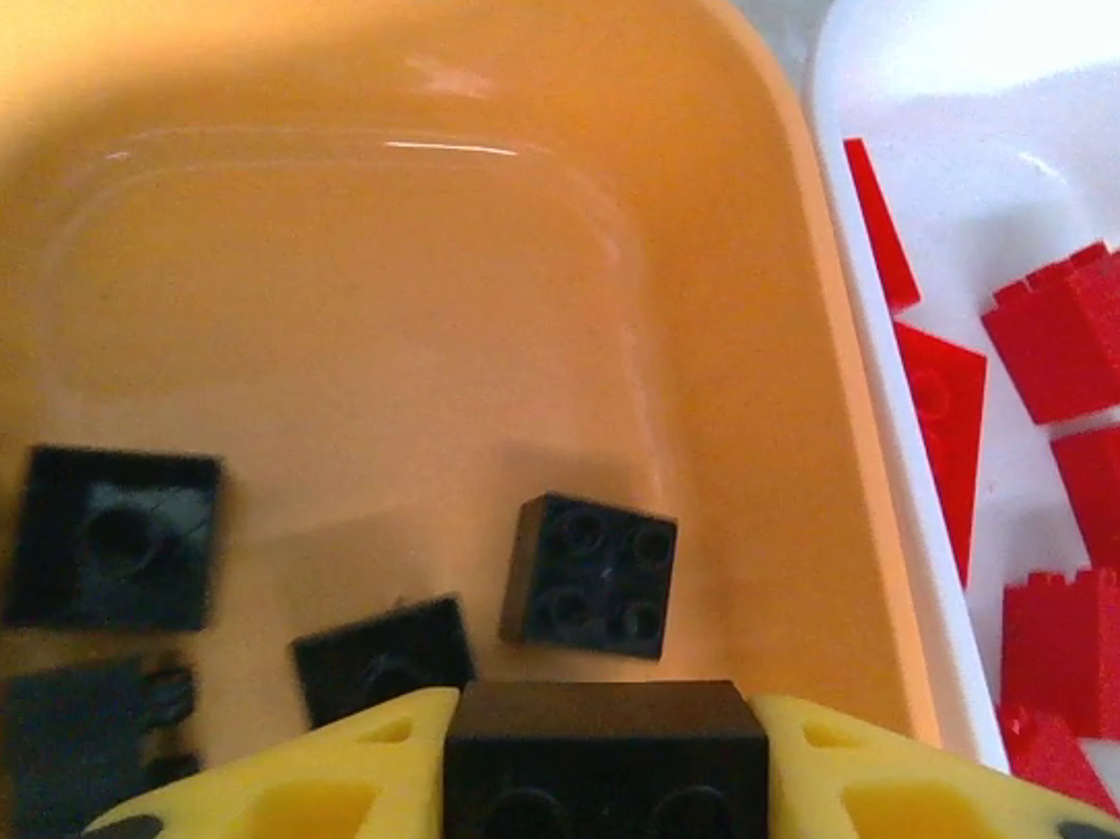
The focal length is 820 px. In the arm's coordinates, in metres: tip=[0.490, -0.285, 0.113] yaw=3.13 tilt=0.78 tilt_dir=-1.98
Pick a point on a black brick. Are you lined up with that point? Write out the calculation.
Black brick: pixel (607, 790)
Where the gripper would land if lowered vertically: (605, 737)
Error right in the image ~ -0.007 m
Error up in the image ~ -0.003 m
Image right, in the arm's axes = (cos(yaw), sin(yaw)) = (cos(3.13), sin(3.13)) = (-1.000, 0.012)
Image up, in the arm's axes = (-sin(yaw), cos(yaw)) = (-0.012, -1.000)
Move = error right * image right + error up * image up = -0.007 * (-1.000, 0.012) + (-0.003) * (-0.012, -1.000) = (0.007, 0.003) m
Goal = tip + move = (0.490, -0.285) + (0.007, 0.003) = (0.497, -0.282) m
Distance to move = sqrt(0.007**2 + 0.003**2) = 0.008 m
Lined up (within 0.02 m)? 0.008 < 0.02, so yes
